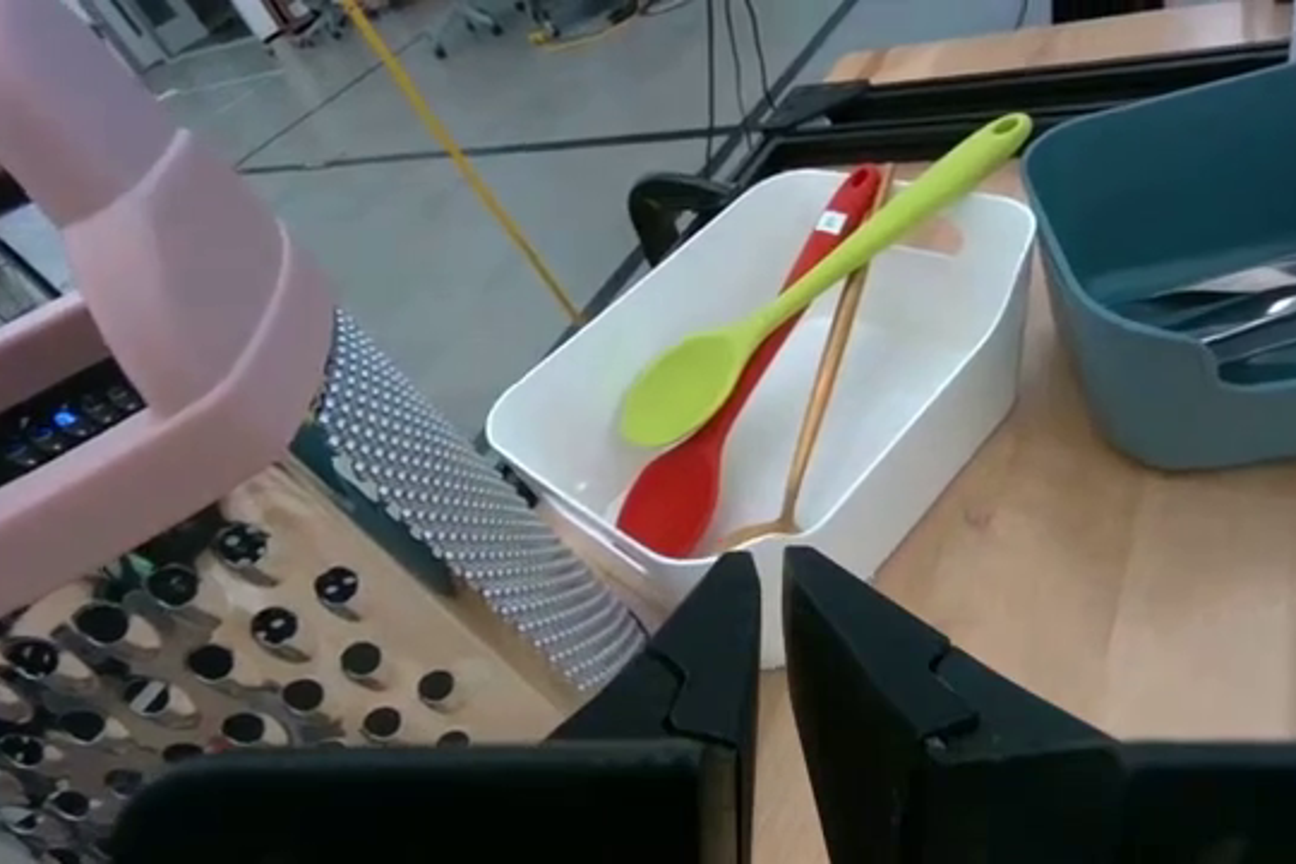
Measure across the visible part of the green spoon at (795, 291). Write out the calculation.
Physical span ~ 19.4 cm
Opposite edges: (625, 438), (990, 123)
Span in pixels = sqrt((990 - 625)**2 + (438 - 123)**2) = 482 px
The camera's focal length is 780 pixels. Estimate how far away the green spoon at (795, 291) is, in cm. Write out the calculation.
Distance from the camera = focal length * physical span / span in pixels = 780 * 19.4 / 482 = 31.4 cm
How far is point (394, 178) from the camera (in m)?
3.430
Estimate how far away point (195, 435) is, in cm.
11.6
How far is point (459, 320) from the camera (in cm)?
234.3
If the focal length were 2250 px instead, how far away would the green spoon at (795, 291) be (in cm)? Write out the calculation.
Distance from the camera = focal length * physical span / span in pixels = 2250 * 19.4 / 482 = 90.6 cm
